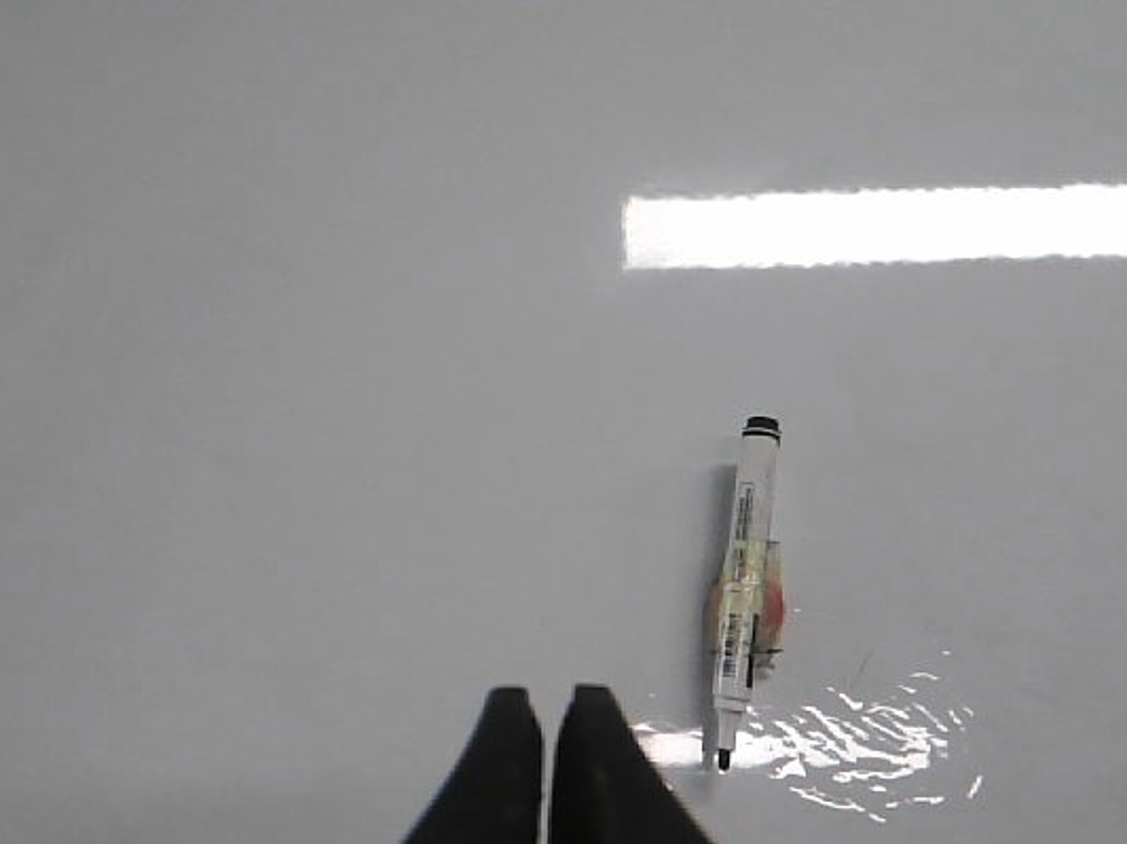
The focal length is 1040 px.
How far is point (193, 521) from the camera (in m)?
0.43
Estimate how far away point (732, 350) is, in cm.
46.0
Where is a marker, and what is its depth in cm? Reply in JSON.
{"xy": [745, 584], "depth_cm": 40.1}
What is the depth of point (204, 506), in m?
0.43
